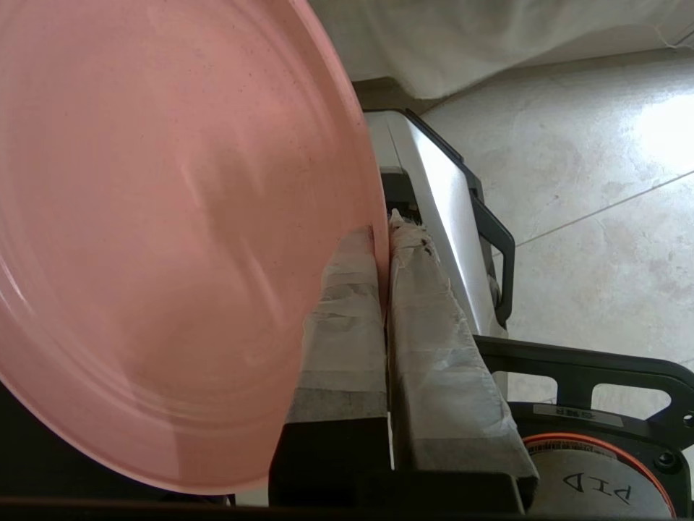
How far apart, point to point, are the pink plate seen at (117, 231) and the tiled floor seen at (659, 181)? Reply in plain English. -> I get 921 mm.
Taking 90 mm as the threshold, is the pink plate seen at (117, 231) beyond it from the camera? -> yes
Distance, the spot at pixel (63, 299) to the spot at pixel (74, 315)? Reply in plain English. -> Roughly 8 mm.
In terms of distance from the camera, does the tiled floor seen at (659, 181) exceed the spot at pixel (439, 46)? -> yes
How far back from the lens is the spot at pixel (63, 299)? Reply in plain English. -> I'd estimate 209 mm.
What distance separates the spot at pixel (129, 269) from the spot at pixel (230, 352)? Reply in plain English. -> Looks like 60 mm.
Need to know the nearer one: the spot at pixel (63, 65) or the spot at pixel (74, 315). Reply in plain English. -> The spot at pixel (63, 65) is the nearer one.
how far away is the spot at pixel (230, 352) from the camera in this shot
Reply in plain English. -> It's roughly 207 mm from the lens.
